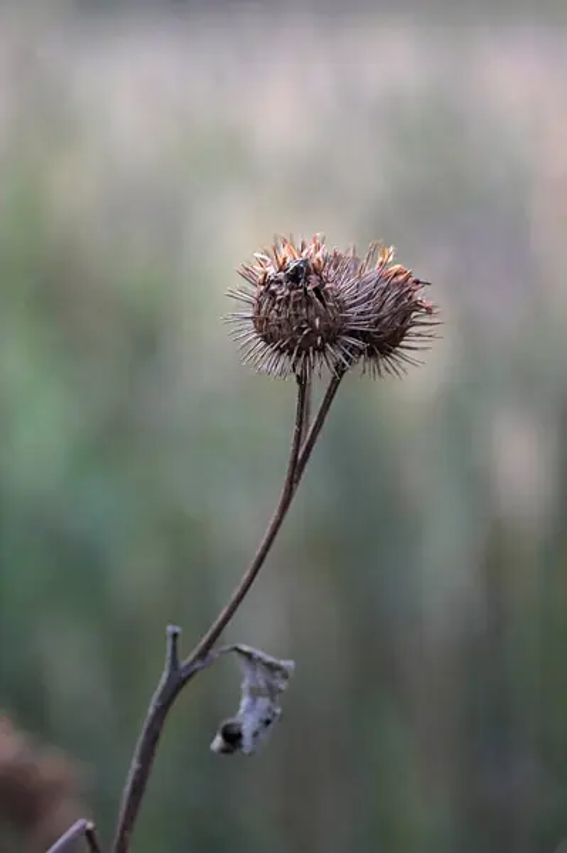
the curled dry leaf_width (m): 0.009
